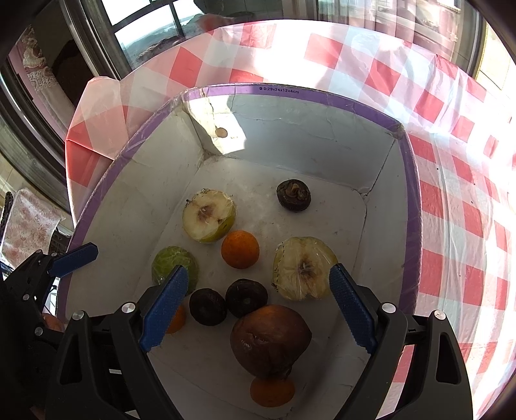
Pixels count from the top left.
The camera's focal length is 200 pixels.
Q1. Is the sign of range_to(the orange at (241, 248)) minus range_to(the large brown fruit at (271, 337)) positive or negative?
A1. positive

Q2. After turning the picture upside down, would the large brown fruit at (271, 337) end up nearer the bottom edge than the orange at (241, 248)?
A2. no

